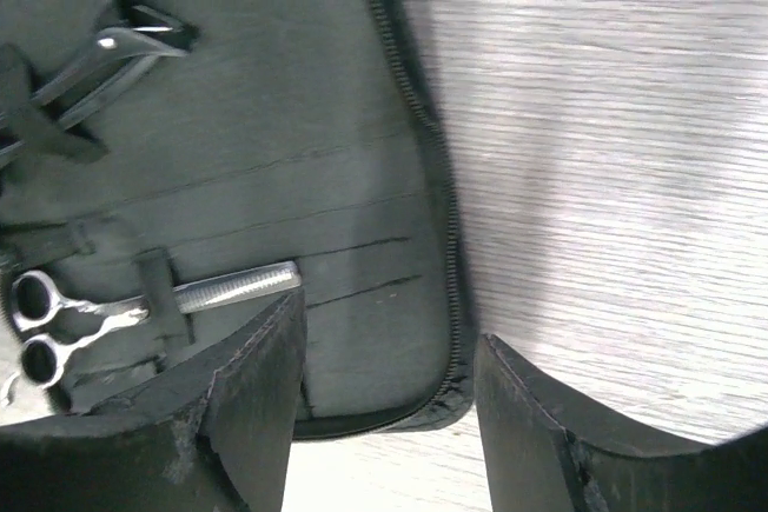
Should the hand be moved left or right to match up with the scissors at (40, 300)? left
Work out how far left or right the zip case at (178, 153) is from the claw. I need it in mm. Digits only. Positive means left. 81
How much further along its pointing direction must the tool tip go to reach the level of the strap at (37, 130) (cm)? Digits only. 9.1
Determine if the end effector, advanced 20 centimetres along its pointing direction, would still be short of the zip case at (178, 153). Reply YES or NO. NO
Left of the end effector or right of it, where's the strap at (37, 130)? left
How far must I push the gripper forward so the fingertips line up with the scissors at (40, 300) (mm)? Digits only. 58
